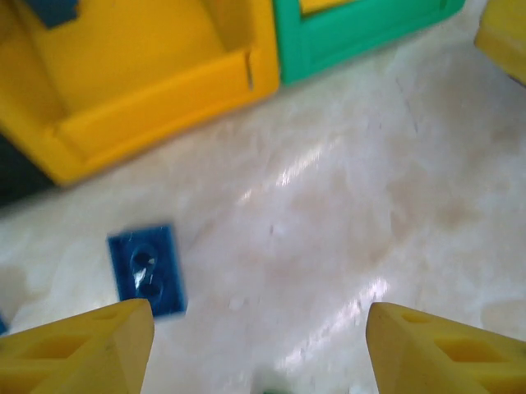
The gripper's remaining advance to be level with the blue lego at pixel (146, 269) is 6.4 cm.
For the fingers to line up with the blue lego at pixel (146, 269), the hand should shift 5.9 cm to the left.
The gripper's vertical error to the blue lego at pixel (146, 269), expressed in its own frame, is 3.4 cm down.
